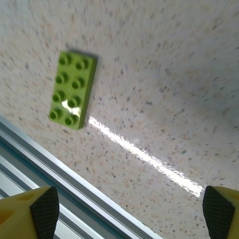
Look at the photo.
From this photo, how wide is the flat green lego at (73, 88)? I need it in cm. Approximately 3.3 cm.
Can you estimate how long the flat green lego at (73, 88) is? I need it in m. Roughly 0.066 m at its longest.
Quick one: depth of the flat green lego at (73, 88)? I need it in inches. Approximately 6.9 in.
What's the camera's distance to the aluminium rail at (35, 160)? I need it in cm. Approximately 22.6 cm.
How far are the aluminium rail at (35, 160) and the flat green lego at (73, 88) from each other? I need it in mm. Around 102 mm, point to point.
